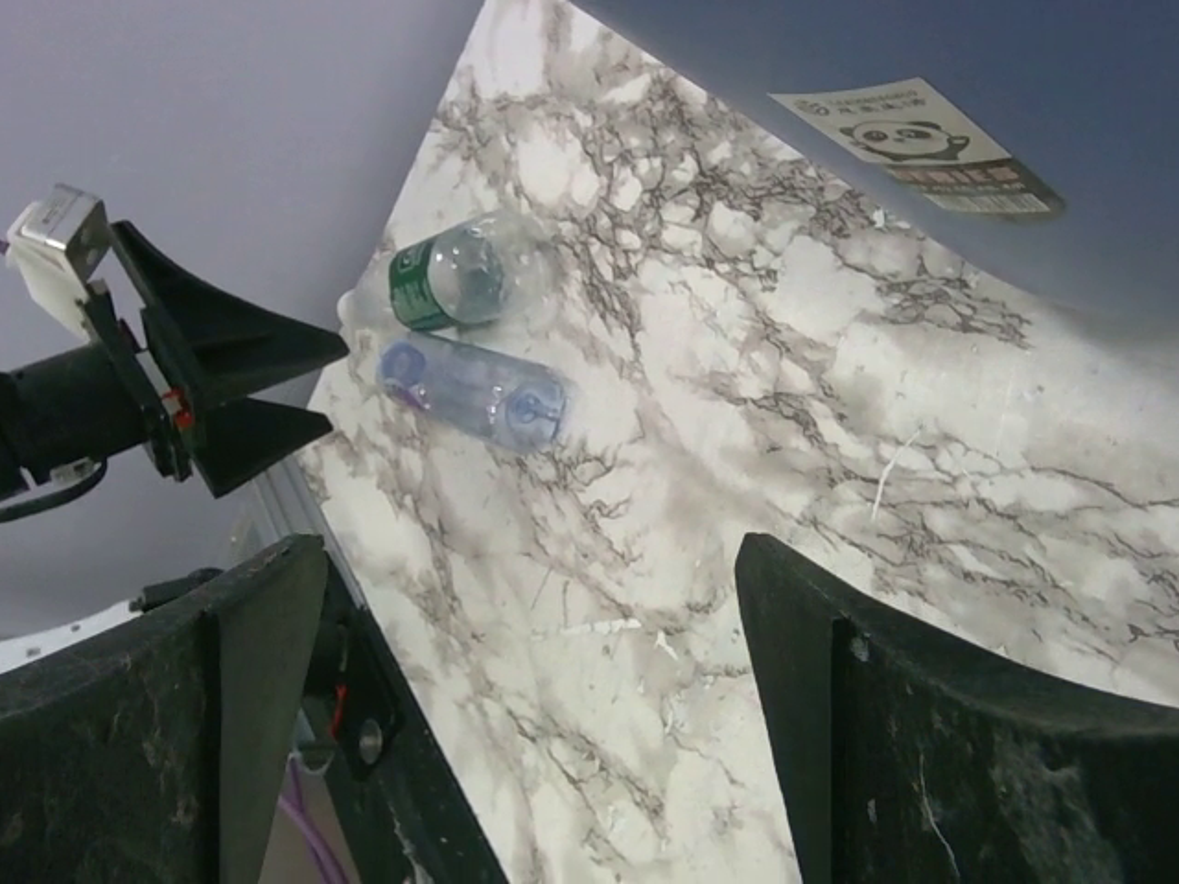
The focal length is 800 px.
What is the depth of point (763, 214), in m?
0.40
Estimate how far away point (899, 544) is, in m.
0.32
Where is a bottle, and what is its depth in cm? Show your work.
Pixel: (483, 391)
Edges: (459, 429), (485, 350)
Apparent span = √((485 - 459)² + (429 - 350)²) = 83 px
Physical span ≈ 5.5 cm
Distance from the camera = focal length · physical span / apparent span = 800 · 5.5 / 83 = 53.0 cm
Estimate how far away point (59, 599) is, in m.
0.80
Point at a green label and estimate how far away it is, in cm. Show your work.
Pixel: (411, 299)
Edges: (407, 247), (425, 330)
Apparent span = √((425 - 407)² + (330 - 247)²) = 85 px
Physical span ≈ 5.7 cm
Distance from the camera = focal length · physical span / apparent span = 800 · 5.7 / 85 = 53.6 cm
